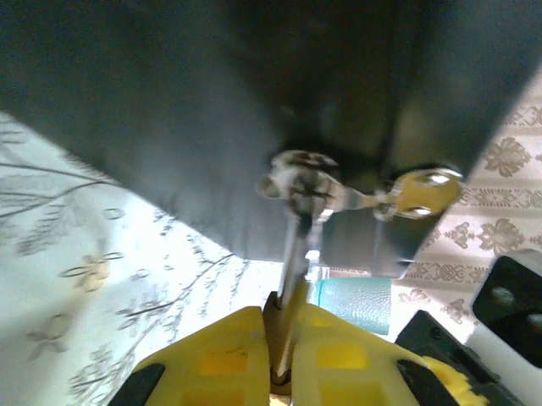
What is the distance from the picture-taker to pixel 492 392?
156mm

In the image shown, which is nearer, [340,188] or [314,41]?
[314,41]

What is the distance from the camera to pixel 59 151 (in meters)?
0.075

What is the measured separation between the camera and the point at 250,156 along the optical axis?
2.58 inches

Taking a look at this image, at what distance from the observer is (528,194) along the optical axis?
1.844ft

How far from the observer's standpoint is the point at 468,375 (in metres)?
0.168

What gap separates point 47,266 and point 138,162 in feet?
0.101

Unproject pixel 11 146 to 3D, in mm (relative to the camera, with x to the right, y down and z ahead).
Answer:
(-52, -11, 65)

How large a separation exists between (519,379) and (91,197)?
0.668 feet

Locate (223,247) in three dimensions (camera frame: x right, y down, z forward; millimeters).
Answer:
(-25, 21, 160)

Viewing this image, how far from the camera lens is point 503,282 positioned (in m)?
0.159

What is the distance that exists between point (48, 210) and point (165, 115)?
39mm

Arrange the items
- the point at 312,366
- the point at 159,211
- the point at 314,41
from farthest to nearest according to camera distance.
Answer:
the point at 159,211
the point at 312,366
the point at 314,41

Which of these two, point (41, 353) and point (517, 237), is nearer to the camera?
point (41, 353)

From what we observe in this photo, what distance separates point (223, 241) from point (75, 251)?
6.6 cm

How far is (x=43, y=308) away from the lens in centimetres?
7.3

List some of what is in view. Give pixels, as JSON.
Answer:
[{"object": "shackle", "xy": [291, 244]}]

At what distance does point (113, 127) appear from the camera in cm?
6.3
